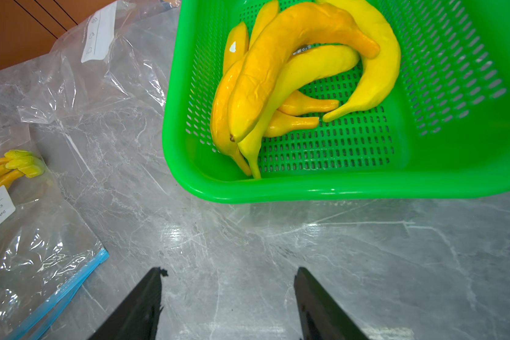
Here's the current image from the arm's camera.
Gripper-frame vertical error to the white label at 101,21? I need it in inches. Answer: up by 5.0 in
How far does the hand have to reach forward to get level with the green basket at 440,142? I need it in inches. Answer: 4.2 in
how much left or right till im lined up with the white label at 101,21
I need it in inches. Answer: left by 7.7 in
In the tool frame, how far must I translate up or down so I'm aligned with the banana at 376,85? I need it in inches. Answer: up by 2.3 in
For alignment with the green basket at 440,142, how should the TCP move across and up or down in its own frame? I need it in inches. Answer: right by 7.3 in, then up by 0.9 in
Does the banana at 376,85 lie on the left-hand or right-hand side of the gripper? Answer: right
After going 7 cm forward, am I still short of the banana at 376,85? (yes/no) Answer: yes
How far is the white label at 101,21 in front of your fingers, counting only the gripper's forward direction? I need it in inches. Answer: 11.9 in
